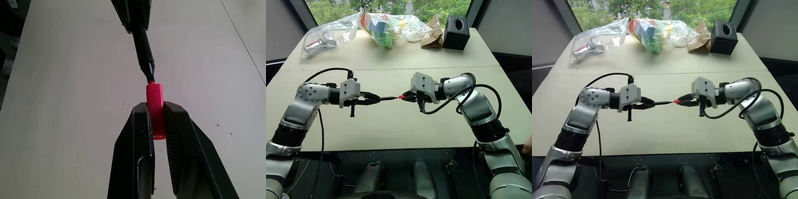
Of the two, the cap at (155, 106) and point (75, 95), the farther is point (75, 95).
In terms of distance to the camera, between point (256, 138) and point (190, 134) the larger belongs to point (256, 138).
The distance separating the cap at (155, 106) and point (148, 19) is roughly 6.6 cm.
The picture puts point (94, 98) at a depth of 21.0 cm.
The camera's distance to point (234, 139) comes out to 21.0 cm.
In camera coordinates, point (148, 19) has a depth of 11.8 cm.
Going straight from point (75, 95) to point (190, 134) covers 17.1 cm.
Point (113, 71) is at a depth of 23.5 cm.
